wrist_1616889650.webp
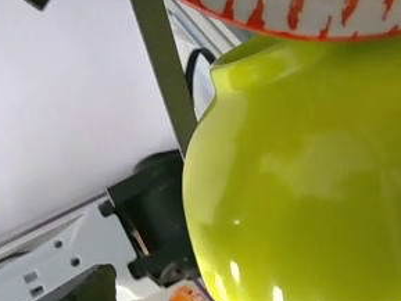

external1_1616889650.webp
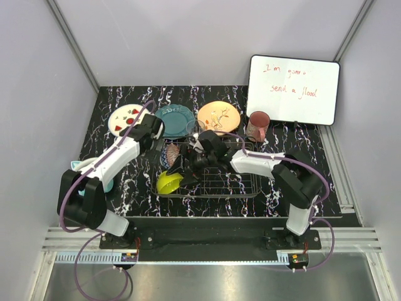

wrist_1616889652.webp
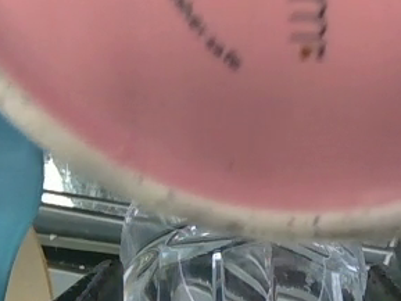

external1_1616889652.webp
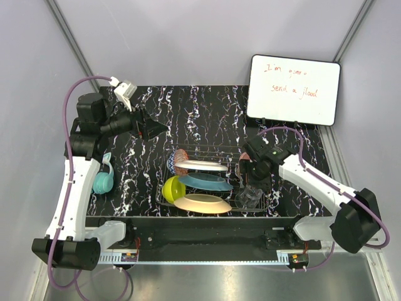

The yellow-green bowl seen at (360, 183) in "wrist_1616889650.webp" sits 10.5cm from the camera.
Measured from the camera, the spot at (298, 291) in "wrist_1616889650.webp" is 10.9cm away.
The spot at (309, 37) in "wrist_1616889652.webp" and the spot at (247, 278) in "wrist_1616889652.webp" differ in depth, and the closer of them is the spot at (309, 37) in "wrist_1616889652.webp".
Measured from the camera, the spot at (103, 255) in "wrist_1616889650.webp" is 35.8cm away.
